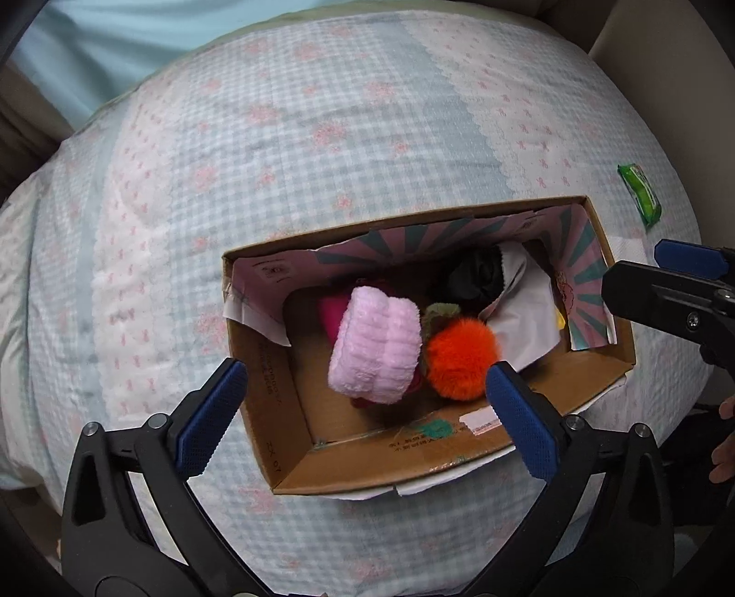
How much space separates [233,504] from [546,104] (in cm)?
73.0

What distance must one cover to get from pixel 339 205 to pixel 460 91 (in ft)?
0.86

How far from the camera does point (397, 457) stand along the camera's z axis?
0.17 metres

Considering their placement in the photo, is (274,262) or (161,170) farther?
(161,170)

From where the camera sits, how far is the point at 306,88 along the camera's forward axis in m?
0.34

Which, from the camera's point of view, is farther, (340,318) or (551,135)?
(551,135)

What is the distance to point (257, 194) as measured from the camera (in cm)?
30.1

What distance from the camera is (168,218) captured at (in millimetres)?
298

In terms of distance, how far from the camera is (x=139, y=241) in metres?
0.29

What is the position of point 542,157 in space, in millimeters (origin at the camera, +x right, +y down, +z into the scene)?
(246, -174, 317)

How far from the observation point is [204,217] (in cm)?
29.6

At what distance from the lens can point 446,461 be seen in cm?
15.3

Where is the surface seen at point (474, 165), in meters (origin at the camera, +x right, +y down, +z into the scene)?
(0.131, -0.142, 0.311)

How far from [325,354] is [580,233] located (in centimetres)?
27.5

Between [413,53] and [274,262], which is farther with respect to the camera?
[413,53]

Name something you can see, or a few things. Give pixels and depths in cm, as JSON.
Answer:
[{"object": "pink fluffy roll", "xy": [375, 345], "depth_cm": 18.2}, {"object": "open cardboard box", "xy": [285, 436], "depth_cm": 19.0}, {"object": "pale grey cloth", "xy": [524, 317], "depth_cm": 24.1}, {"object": "orange pompom", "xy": [460, 358], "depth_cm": 20.8}, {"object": "black cloth", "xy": [473, 276], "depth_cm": 21.5}]

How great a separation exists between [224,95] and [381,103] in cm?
25.6

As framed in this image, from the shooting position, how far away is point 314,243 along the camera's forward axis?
0.19m
